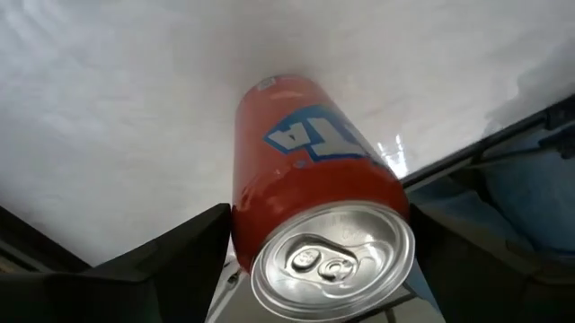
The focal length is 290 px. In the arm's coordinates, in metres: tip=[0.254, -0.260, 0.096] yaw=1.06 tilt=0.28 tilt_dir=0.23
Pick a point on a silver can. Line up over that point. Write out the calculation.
Silver can: at (334, 260)
Spot straight below the gripper: (317, 215)
Gap right in the image ~ -0.001 m
Gap up in the image ~ 0.000 m
Image right, in the arm's axes = (cos(yaw), sin(yaw)) = (cos(1.06), sin(1.06)) = (0.489, 0.872)
Image up, in the arm's axes = (-sin(yaw), cos(yaw)) = (-0.872, 0.489)
Move = gap right * image right + gap up * image up = -0.001 * (0.489, 0.872) + 0.000 * (-0.872, 0.489) = (0.000, -0.001) m
New position = tip + move = (0.254, -0.260) + (0.000, -0.001) = (0.254, -0.261) m
Distance to move = sqrt(0.000**2 + (-0.001)**2) = 0.001 m
Lined up already (within 0.02 m)? 0.001 < 0.02, so yes
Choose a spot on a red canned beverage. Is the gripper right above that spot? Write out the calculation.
Red canned beverage: at (322, 236)
Spot straight below the gripper: (317, 215)
Gap right in the image ~ -0.005 m
Gap up in the image ~ 0.011 m (measured parallel to the ground, though from here the point appears below the landing spot)
Image right, in the arm's axes = (cos(yaw), sin(yaw)) = (cos(1.06), sin(1.06)) = (0.489, 0.872)
Image up, in the arm's axes = (-sin(yaw), cos(yaw)) = (-0.872, 0.489)
Move = gap right * image right + gap up * image up = -0.005 * (0.489, 0.872) + 0.011 * (-0.872, 0.489) = (-0.012, 0.001) m
New position = tip + move = (0.254, -0.260) + (-0.012, 0.001) = (0.242, -0.259) m
Distance to move = sqrt((-0.012)**2 + 0.001**2) = 0.012 m
Lined up (within 0.02 m)? 0.012 < 0.02, so yes
